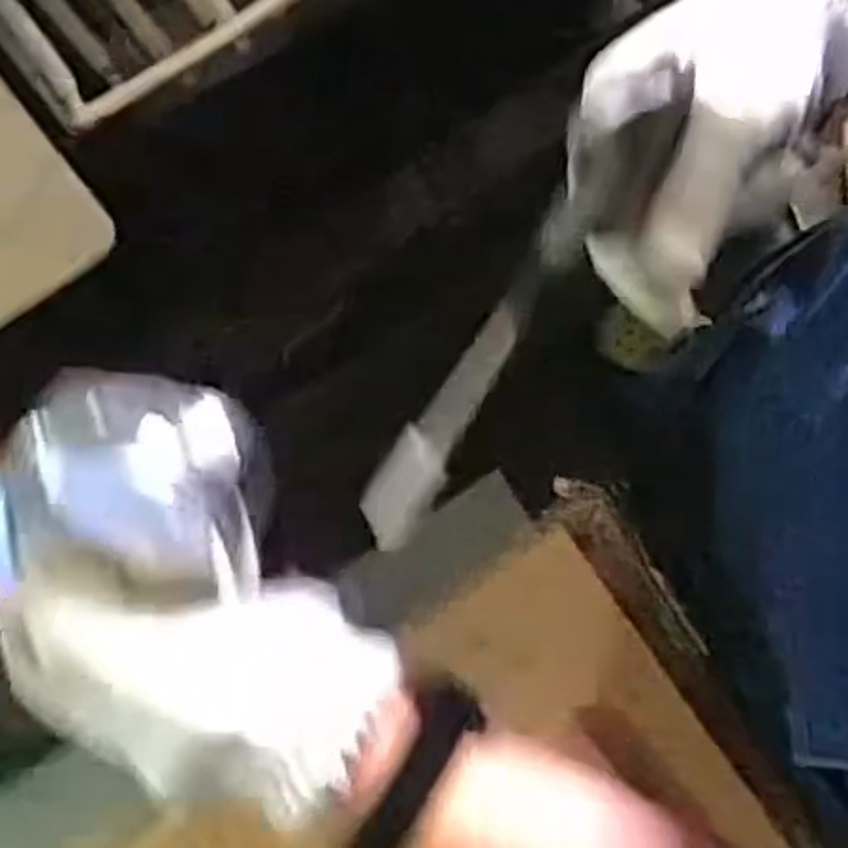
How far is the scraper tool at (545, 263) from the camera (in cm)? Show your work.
Opposite edges: (685, 77), (371, 537)
Physical size parallel to the image plane ≈ 17.5 cm
Size in the image = sqrt((685 - 371)^2 + (537 - 77)^2) = 557 px
Focal length ≈ 1050 px
Distance = focal length * physical size / size in the image = 1050 * 17.5 / 557 = 33.0 cm
